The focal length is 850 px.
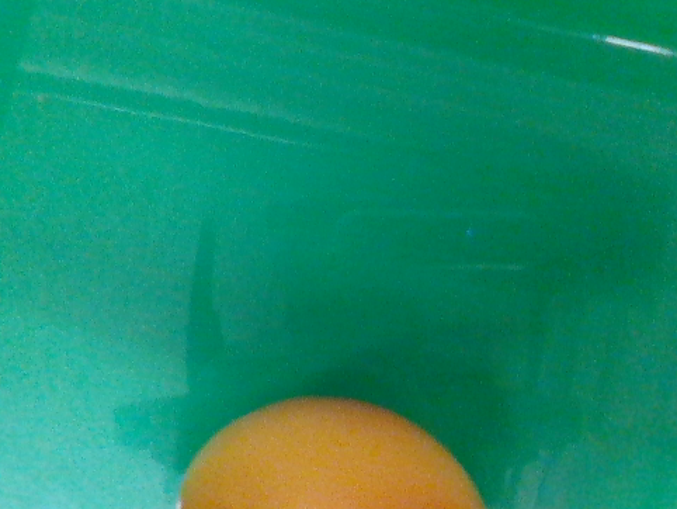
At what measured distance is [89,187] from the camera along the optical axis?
17.2cm

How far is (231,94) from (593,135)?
72mm

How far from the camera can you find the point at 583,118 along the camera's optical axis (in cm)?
17.1

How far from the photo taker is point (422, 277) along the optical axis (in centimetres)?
17.2

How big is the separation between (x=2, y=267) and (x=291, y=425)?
0.235 feet

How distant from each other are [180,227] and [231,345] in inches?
1.02

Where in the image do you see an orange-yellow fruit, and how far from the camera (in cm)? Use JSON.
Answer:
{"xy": [337, 488], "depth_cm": 13.0}

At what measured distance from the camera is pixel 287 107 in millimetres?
171

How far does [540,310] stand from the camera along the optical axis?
17.2 centimetres

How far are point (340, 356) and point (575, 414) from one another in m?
0.05

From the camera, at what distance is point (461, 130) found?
0.17m

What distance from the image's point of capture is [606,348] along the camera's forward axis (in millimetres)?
172

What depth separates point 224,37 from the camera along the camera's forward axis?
171 millimetres

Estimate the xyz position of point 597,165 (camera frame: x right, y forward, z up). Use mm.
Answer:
(51, 171, 18)

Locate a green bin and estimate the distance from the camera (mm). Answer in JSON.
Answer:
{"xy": [288, 179], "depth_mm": 172}

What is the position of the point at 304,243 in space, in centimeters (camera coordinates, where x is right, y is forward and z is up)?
(-0.7, 17.2, 0.2)
